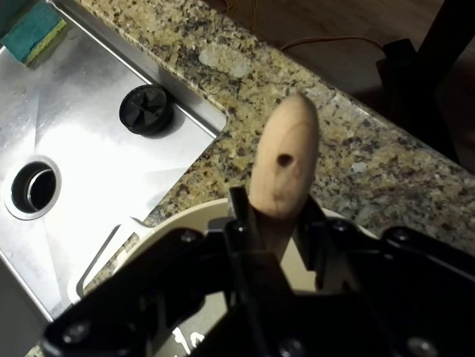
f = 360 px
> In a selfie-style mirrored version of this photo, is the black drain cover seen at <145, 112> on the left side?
No
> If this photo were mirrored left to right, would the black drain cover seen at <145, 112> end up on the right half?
Yes
